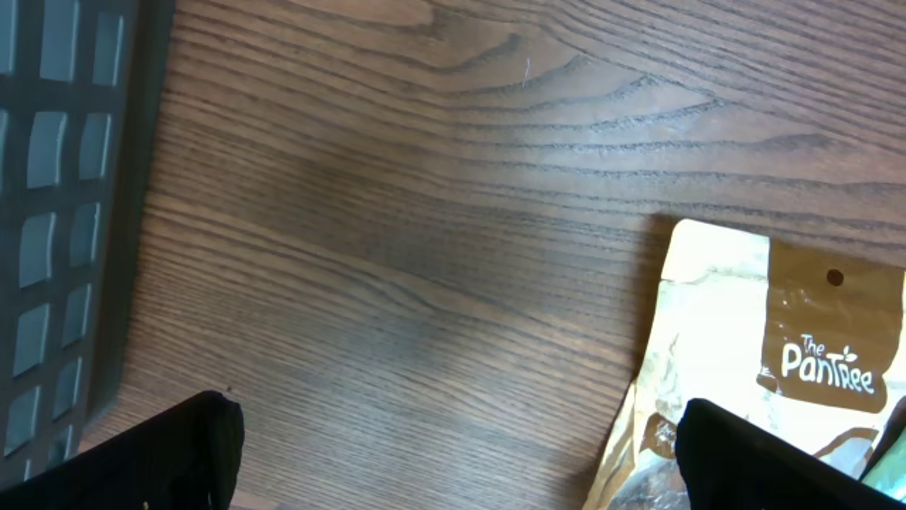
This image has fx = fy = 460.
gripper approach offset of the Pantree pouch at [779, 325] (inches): 3.6
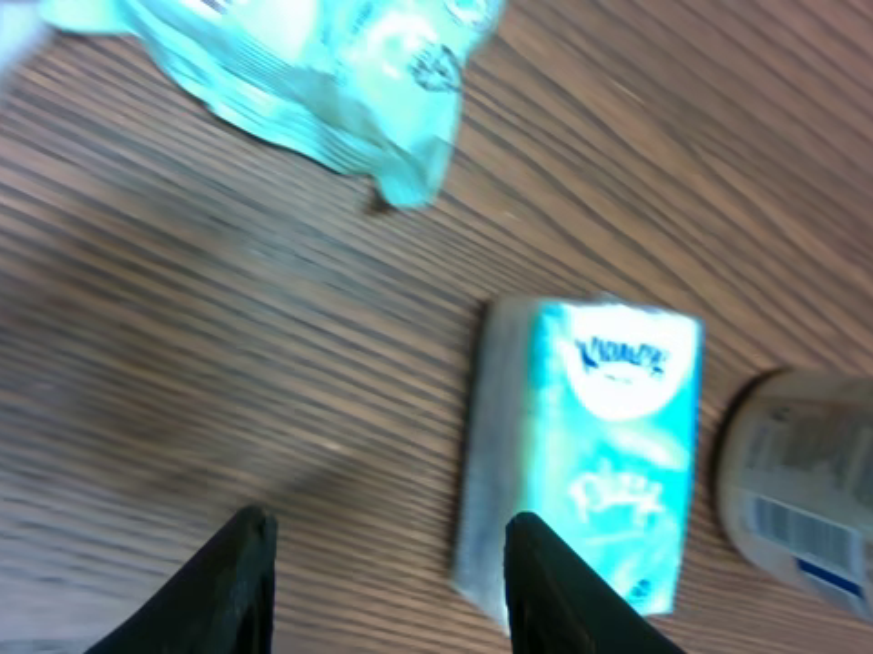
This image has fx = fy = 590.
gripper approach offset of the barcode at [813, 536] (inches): 1.7
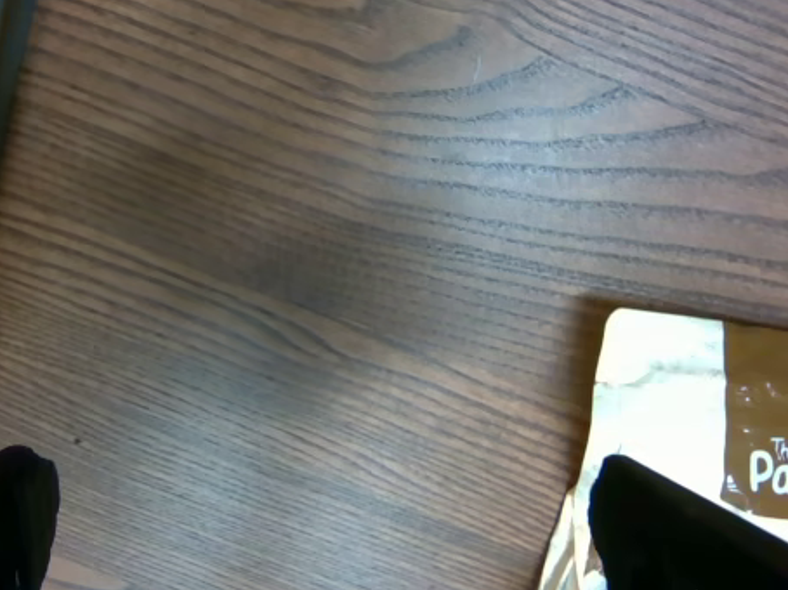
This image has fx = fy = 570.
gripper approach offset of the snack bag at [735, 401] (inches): 4.1
